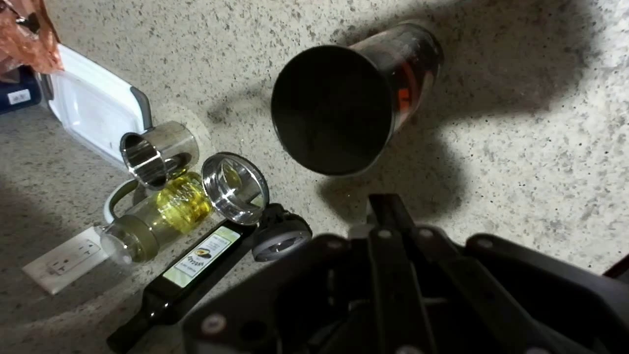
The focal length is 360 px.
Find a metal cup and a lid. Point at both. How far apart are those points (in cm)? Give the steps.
Metal cup: pixel (160, 151), depth: about 58.2 cm
Lid: pixel (234, 182), depth: about 61.4 cm
Difference across the image: about 12.3 cm
Depth difference = 61.4 - 58.2 = 3.2 cm
Straight-line distance = sqrt(difference across the image^2 + depth difference^2) = sqrt(12.3^2 + 3.2^2) = 12.7 cm
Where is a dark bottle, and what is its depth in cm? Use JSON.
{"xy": [175, 290], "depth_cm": 50.9}
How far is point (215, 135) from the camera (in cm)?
60.0
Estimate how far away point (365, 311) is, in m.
0.093
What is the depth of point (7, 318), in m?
0.490
